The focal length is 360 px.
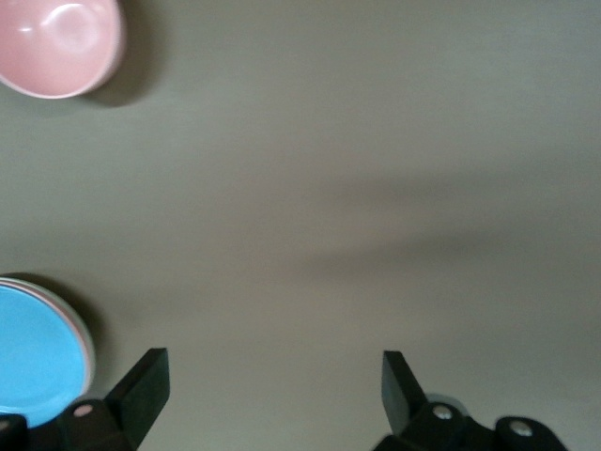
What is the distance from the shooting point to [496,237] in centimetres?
42.8

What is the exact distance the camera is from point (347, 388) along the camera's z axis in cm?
47.7

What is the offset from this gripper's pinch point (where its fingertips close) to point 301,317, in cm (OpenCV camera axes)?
(1.0, 5.2, 28.6)

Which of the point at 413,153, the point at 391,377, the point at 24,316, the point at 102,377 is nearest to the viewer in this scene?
the point at 391,377

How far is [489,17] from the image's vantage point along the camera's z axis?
14.55 inches

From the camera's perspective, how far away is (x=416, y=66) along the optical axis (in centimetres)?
38.1

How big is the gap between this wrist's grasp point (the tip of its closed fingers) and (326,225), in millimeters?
267

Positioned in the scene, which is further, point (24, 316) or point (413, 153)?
point (24, 316)

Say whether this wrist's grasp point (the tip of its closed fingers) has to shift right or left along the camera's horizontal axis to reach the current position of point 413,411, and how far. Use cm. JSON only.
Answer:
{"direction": "right", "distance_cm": 4.5}

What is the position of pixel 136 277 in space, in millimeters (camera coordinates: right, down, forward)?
(-201, 61, 437)

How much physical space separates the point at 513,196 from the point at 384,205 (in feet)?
0.491

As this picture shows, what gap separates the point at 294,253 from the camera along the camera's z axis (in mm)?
429

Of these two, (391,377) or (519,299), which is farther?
(519,299)

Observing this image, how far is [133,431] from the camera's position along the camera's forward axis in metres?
0.118

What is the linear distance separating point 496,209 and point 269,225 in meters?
0.263

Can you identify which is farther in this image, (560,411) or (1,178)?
(560,411)

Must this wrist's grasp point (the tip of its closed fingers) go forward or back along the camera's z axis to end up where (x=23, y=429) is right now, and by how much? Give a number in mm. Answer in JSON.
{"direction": "back", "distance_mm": 62}

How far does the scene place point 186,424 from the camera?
490mm

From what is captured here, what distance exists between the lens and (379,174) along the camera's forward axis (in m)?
0.407

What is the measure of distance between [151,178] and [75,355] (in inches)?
9.42

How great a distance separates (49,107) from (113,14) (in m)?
0.137

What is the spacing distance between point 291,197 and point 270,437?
1.096 feet

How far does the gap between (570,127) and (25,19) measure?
1.873ft

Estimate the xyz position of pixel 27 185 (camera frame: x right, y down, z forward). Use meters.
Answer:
(-0.312, -0.047, 0.408)

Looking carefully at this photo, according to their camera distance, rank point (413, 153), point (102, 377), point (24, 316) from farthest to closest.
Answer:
1. point (102, 377)
2. point (24, 316)
3. point (413, 153)

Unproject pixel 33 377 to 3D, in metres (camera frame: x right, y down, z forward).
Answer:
(-0.340, 0.189, 0.454)

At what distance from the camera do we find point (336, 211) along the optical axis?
41.7cm
